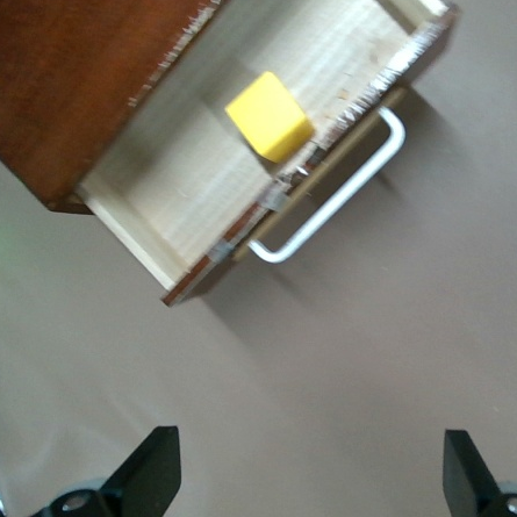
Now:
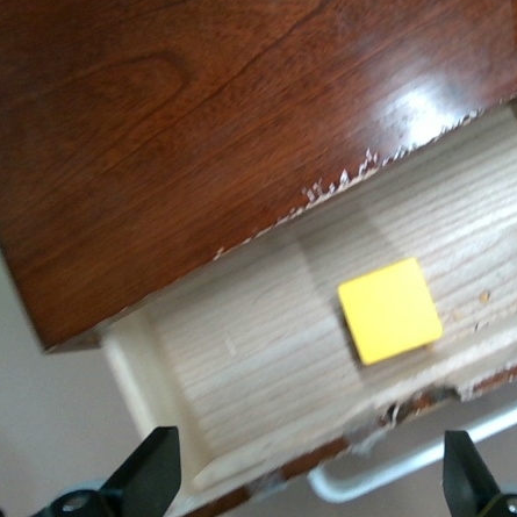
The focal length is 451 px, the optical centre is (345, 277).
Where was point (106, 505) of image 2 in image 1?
on the gripper
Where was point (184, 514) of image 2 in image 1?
[173, 286]
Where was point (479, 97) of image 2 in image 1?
out of view
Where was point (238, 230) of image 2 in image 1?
[138, 81]
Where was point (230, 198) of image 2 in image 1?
[126, 62]
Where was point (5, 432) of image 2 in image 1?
[62, 343]
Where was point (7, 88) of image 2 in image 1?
out of view
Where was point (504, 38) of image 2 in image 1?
out of view
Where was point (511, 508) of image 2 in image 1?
on the gripper
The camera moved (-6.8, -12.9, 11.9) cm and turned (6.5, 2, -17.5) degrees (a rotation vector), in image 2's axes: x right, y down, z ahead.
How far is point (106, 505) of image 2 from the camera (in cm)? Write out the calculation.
Match in image 1: it moves with the camera, so can't triangulate
Depth: about 10.9 cm
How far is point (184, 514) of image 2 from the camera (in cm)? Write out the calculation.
Match in image 1: (173, 286)
Lens distortion: small
Without the rotation = (173, 286) rotated by (-6.5, -2, 17.5) degrees = (152, 282)
Shift in y = 282 - 514 = -232 px
Pixels from centre = 282 - 277 = 5 px
Depth = (focal length * move down - pixels from centre * move ahead) / shift = (451 * (-12.9) - 5 * 11.9) / (-232) = (-5817.9 - 59.5) / (-232) = -5877.4 / (-232) = 25.3 cm
